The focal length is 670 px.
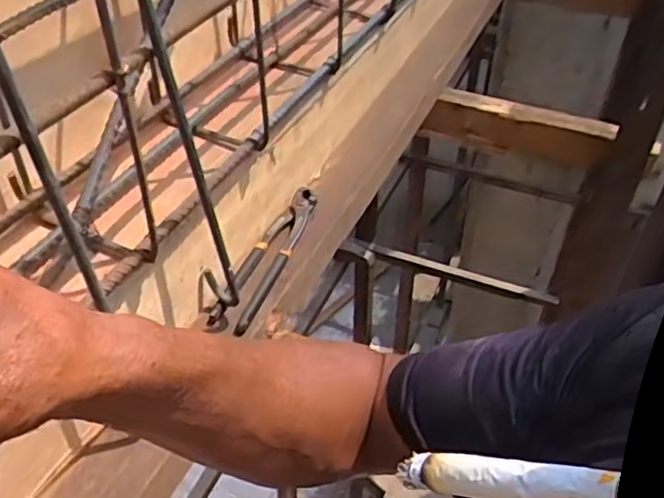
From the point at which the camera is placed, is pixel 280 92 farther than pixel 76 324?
Yes

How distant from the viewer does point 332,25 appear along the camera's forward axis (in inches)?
35.23

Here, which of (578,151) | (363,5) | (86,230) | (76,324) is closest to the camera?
(76,324)

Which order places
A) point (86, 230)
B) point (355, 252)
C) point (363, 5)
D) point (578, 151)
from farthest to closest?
point (355, 252)
point (578, 151)
point (363, 5)
point (86, 230)

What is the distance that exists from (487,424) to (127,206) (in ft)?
1.229

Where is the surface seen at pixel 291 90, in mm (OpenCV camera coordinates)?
(-48, -188, 789)

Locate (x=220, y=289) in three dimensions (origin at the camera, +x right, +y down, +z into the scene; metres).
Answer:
(-0.111, 0.041, 0.662)

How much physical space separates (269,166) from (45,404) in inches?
20.19

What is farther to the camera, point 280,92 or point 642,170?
point 642,170

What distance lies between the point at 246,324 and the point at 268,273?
0.081 meters

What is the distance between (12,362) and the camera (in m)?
0.222

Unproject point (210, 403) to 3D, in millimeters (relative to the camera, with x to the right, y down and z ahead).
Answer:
(-58, 73, 316)

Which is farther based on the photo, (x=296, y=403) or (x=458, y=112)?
(x=458, y=112)

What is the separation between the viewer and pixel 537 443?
0.320 m

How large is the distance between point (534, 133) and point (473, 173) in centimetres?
163.0

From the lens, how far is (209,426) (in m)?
0.323

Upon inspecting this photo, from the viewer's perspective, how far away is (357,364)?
42.5cm

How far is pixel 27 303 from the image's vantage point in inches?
9.23

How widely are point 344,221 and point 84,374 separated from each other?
0.574 meters

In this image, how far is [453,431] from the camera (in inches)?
13.93

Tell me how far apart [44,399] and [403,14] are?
0.903 m

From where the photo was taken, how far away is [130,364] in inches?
10.39

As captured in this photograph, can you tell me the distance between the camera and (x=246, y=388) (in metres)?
0.336
